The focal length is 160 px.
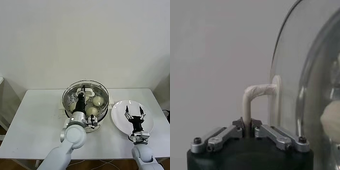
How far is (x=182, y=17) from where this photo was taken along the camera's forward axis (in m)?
0.461

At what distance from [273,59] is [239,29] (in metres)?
0.140

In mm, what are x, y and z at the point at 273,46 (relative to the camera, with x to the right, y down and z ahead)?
(56, -119, 503)

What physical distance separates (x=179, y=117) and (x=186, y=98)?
0.059 meters

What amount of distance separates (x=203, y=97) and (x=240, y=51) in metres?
0.181

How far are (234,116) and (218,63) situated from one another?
170 millimetres

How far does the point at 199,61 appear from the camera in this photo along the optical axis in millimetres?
470

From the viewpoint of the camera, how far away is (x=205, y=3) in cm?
47.3

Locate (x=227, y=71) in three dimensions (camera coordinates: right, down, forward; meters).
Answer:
(-0.085, -0.042, 0.484)

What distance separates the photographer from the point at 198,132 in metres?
0.468

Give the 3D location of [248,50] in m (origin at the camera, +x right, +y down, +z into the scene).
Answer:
(-0.020, -0.107, 0.493)

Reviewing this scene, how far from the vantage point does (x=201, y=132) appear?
46.9 centimetres

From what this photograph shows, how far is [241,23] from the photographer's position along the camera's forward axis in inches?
19.25

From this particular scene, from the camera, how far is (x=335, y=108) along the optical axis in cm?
28.8

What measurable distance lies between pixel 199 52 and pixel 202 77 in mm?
77

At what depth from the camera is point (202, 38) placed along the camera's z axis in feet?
1.545

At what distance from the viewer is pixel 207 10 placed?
0.473m

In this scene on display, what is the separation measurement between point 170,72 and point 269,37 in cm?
32.3
